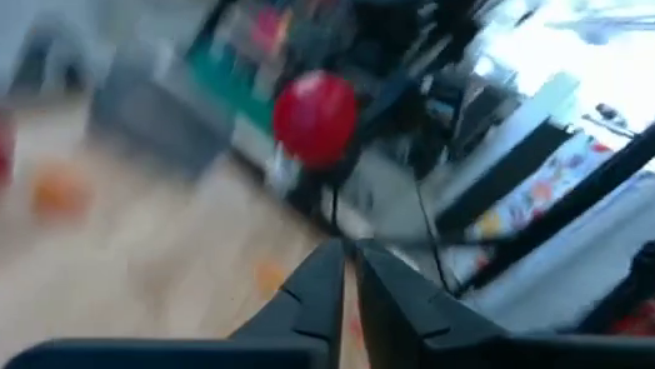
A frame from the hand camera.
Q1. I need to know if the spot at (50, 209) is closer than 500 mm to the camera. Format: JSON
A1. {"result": true}

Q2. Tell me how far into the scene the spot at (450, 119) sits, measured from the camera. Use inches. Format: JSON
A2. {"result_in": 13.6}

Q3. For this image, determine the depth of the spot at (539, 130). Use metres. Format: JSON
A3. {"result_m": 3.858}

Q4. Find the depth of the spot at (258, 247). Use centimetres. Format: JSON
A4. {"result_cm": 59.2}

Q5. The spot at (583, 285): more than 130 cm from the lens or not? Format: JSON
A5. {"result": true}

